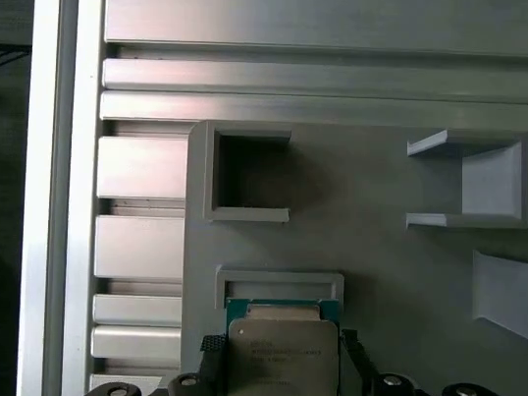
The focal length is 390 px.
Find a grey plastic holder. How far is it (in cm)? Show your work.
Position in the image: (492, 186)
Edges: (467, 227), (468, 132)
Size in the image = sqrt((468 - 467)^2 + (227 - 132)^2) = 95 px
True size: about 3.7 cm
Distance = focal length * true size / size in the image = 390 * 3.7 / 95 = 15.2 cm
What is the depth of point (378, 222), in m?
0.190
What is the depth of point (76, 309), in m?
0.195
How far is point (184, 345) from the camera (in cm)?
18.7
